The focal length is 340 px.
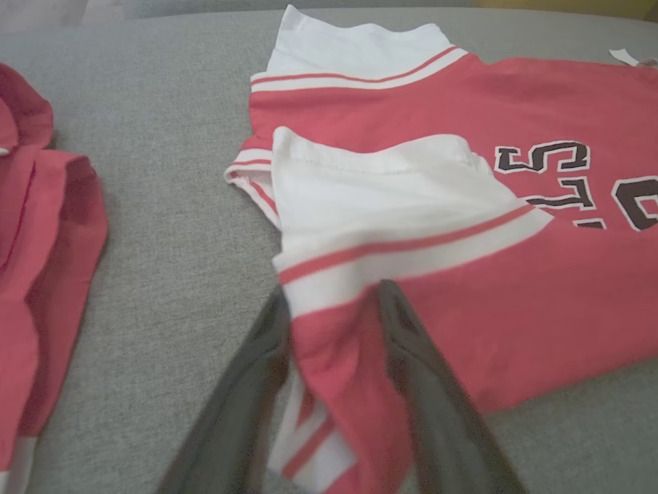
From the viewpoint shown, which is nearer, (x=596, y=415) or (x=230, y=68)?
(x=596, y=415)

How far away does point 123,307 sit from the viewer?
0.140 m

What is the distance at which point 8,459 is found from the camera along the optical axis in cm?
10.1

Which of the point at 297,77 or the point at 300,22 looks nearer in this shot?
the point at 297,77

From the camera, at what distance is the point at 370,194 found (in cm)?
15.7

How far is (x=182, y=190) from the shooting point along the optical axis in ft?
0.571

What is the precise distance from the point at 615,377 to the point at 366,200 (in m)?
0.141

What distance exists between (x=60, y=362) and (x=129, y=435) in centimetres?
3.9

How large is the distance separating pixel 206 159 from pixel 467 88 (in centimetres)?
18.2

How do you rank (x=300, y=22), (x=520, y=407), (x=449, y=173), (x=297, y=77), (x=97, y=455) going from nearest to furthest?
(x=97, y=455) → (x=520, y=407) → (x=449, y=173) → (x=297, y=77) → (x=300, y=22)

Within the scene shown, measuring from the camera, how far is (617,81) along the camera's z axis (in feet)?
0.863

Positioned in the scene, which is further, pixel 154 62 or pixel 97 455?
pixel 154 62

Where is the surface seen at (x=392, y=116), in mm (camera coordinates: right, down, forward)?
(39, -81, 210)

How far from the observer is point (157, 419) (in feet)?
0.396

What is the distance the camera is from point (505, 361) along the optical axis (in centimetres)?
13.1

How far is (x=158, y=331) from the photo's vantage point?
13.6 cm

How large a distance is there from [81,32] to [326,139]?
0.260 meters

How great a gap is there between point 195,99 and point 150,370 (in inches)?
6.66

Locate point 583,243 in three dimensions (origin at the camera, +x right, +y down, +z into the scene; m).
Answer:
(0.117, -0.002, 0.150)

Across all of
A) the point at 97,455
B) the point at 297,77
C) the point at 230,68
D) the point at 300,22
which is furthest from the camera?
the point at 300,22

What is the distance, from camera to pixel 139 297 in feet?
0.467

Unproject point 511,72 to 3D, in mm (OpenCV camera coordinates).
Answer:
(129, -124, 236)

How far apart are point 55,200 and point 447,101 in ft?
0.737
